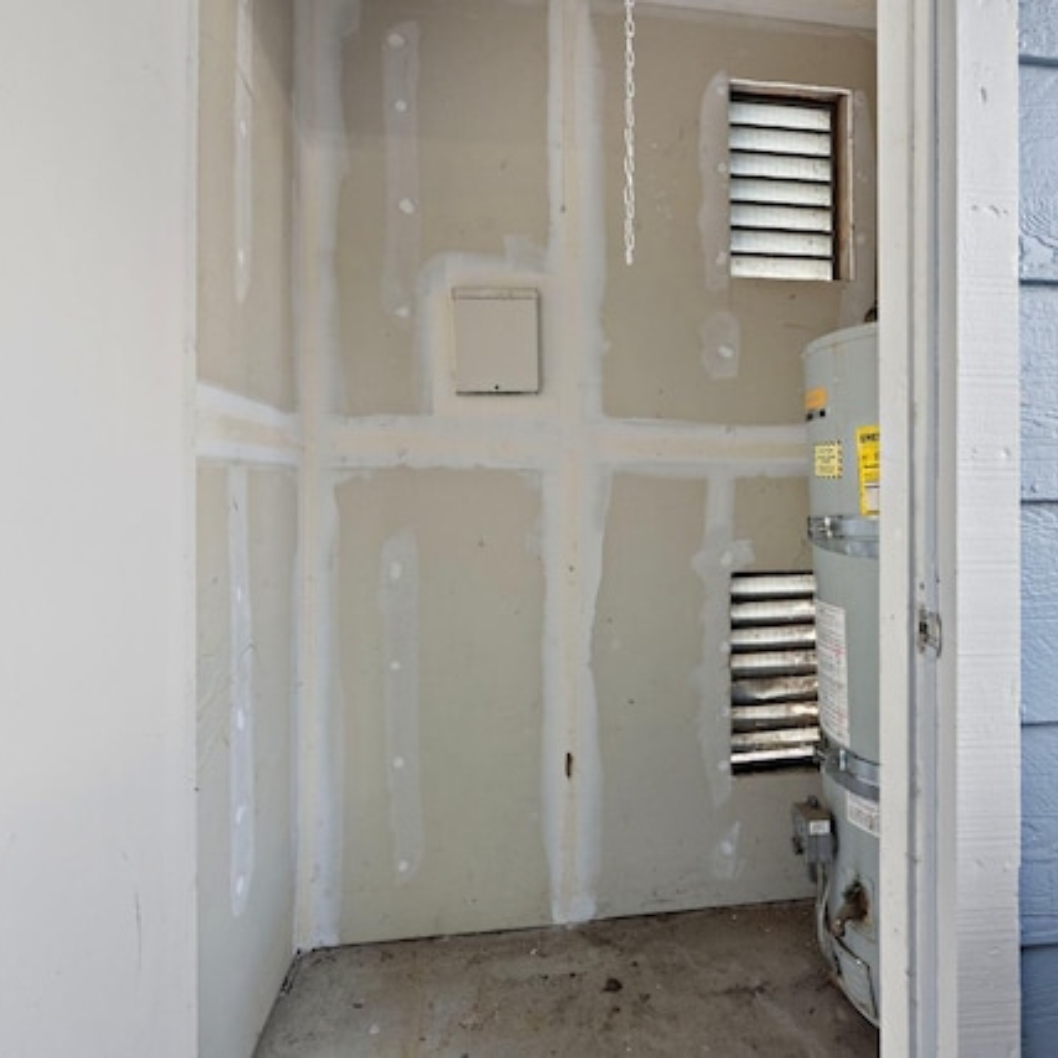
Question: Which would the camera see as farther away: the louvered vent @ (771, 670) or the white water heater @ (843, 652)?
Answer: louvered vent

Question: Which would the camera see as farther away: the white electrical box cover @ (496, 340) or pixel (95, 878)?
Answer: white electrical box cover @ (496, 340)

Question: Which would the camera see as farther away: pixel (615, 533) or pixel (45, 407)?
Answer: pixel (615, 533)

